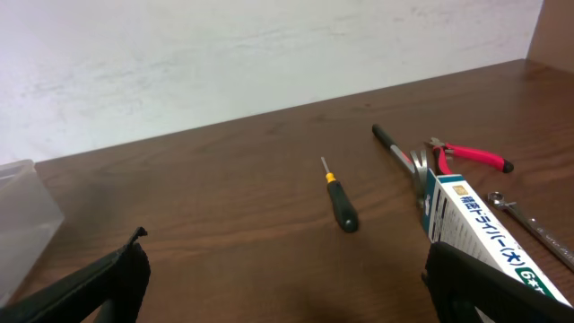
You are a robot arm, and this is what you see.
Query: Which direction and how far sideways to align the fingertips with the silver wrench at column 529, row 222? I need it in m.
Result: Right 0.231 meters
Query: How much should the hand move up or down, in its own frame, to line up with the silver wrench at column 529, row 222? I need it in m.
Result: Down 0.096 meters
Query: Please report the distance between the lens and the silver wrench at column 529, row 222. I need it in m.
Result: 0.273 meters
